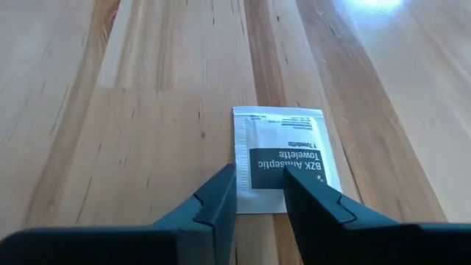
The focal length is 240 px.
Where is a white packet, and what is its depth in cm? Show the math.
Pixel: (280, 133)
Edge pixels: (236, 160), (333, 157)
Span in pixels = √((333 - 236)² + (160 - 157)²) = 97 px
Physical span ≈ 4.9 cm
Depth = focal length × physical span / span in pixels = 240 × 4.9 / 97 = 12.1 cm
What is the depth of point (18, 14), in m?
0.138
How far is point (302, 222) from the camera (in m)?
0.081
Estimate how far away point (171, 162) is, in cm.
11.2
